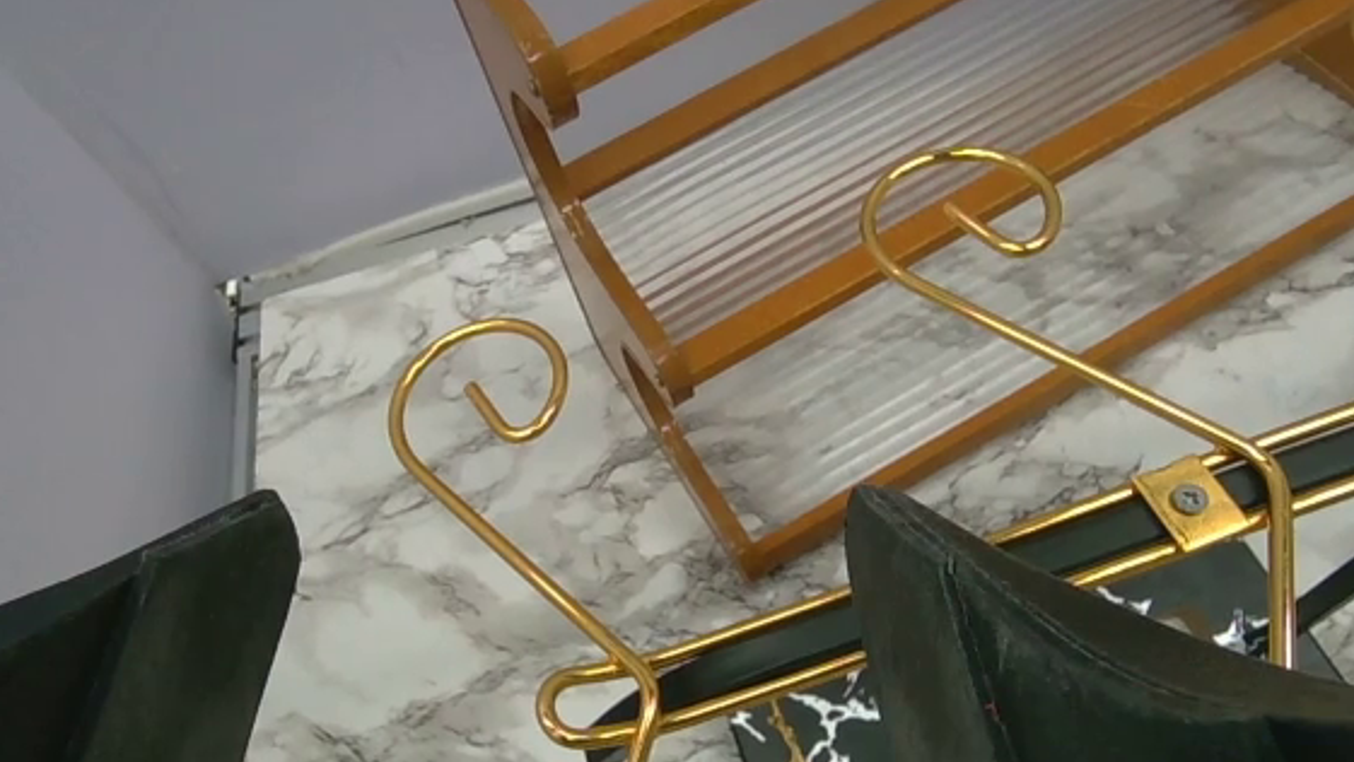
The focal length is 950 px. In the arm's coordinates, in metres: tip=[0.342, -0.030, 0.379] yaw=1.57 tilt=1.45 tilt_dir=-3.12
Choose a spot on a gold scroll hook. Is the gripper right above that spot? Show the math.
Gold scroll hook: pixel (1277, 497)
Where the gripper would land: (661, 669)
Offset right in the image: about 0.138 m
Offset up in the image: about 0.024 m
Image right, in the arm's axes = (cos(yaw), sin(yaw)) = (cos(1.57), sin(1.57)) = (0.001, 1.000)
Image up, in the arm's axes = (-sin(yaw), cos(yaw)) = (-1.000, 0.001)
Move = offset right * image right + offset up * image up = 0.138 * (0.001, 1.000) + 0.024 * (-1.000, 0.001) = (-0.024, 0.138) m
Target = tip + move = (0.342, -0.030) + (-0.024, 0.138) = (0.318, 0.108) m
Length of the move = sqrt((-0.024)^2 + 0.138^2) = 0.140 m
Lined up (within 0.02 m)? 0.140 >= 0.02, so no
